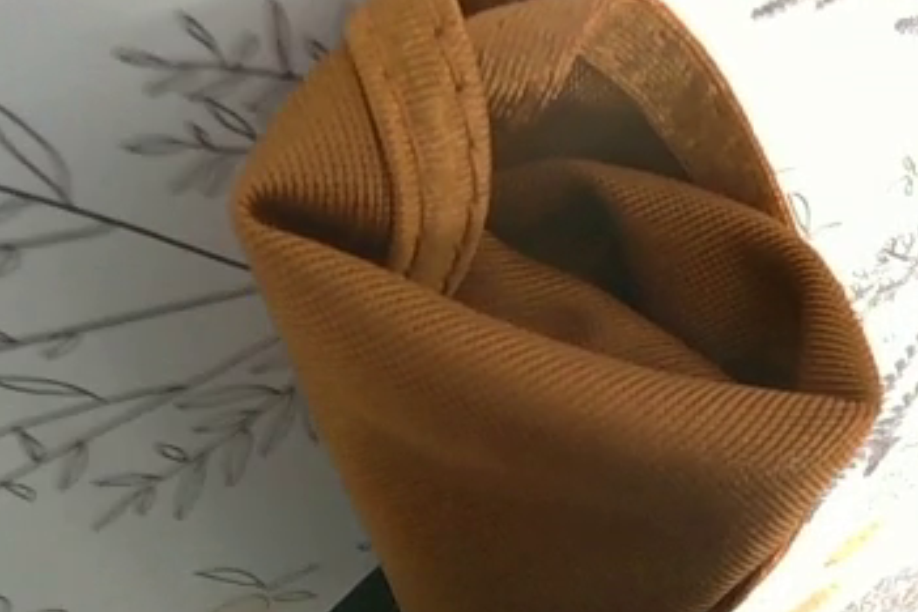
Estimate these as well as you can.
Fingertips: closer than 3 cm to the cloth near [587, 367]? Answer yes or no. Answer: No.
